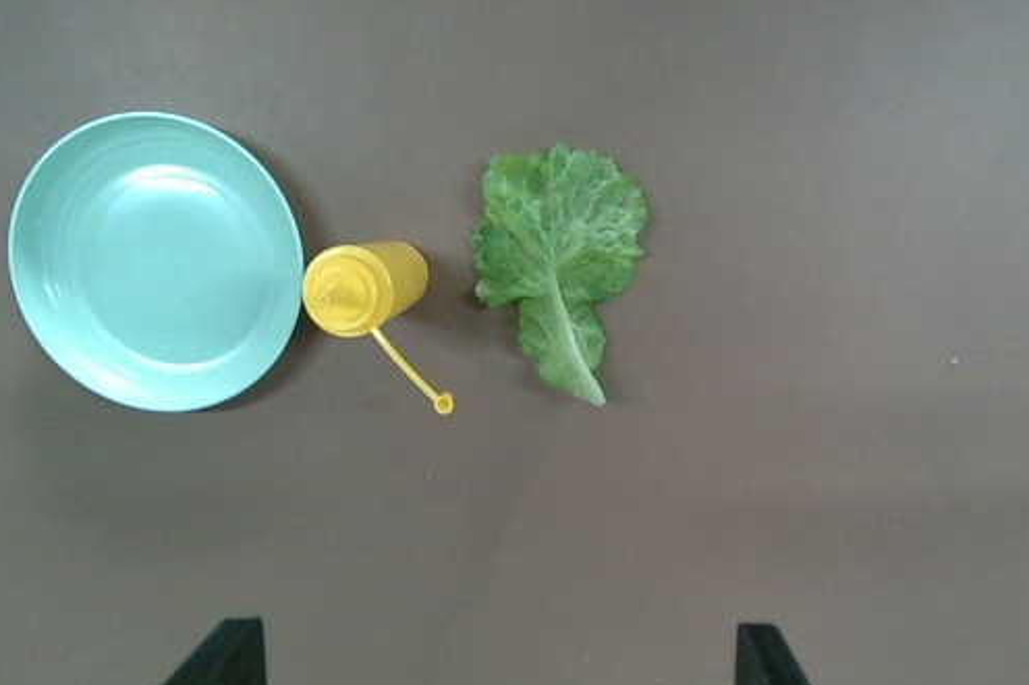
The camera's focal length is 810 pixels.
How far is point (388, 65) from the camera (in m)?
0.530
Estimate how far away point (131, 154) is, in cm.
53.4
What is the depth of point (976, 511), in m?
0.574
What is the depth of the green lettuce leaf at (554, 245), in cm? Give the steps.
Real size ≈ 14.0 cm
Edges: (525, 356), (579, 151)
Size in the image = √((579 - 525)² + (356 - 151)²) = 212 px
Depth = focal length × real size / size in the image = 810 × 14.0 / 212 = 53.5 cm
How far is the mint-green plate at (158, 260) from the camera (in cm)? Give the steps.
Real size ≈ 19.8 cm
Edges: (156, 113), (156, 409)
Size in the image = 409 - 113 = 296 px
Depth = focal length × real size / size in the image = 810 × 19.8 / 296 = 54.2 cm
